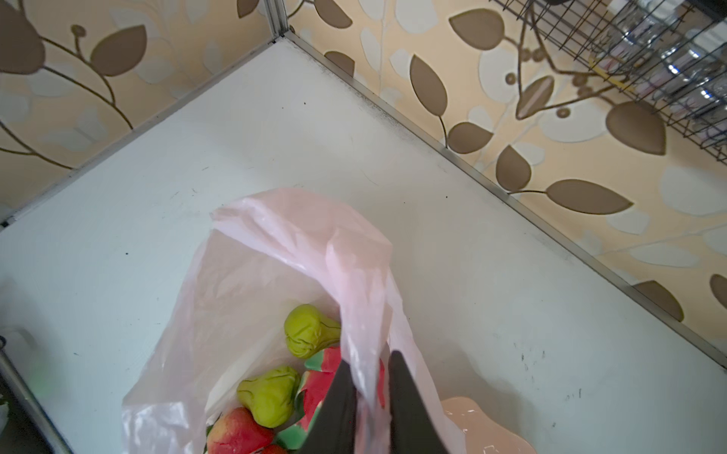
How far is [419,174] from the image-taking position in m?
0.527

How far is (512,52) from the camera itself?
0.350m

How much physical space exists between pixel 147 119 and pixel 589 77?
0.803m

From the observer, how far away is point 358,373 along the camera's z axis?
2.61 inches

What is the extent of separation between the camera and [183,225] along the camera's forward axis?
45.1 cm

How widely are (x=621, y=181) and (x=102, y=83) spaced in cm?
90.7

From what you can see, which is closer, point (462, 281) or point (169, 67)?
point (462, 281)

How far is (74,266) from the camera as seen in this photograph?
41.5 centimetres

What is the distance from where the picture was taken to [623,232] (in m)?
0.446

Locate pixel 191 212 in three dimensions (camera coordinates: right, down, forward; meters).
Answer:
(-0.320, -0.018, 0.460)

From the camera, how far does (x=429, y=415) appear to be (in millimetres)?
67

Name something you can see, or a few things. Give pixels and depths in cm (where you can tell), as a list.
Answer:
- red-and-green dragon fruit [318, 389]
- red fruit [236, 432]: 31.1 cm
- peach wavy-edged plate [488, 428]

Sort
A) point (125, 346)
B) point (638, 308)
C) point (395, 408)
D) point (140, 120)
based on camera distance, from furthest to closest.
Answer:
point (140, 120) → point (638, 308) → point (125, 346) → point (395, 408)

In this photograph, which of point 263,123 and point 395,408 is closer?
point 395,408

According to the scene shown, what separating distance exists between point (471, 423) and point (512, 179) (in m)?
0.393

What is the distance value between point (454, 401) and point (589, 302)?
0.315 m

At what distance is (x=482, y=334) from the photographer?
1.397 feet

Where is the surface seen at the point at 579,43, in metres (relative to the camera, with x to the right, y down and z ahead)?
(0.256, -0.203, 0.306)
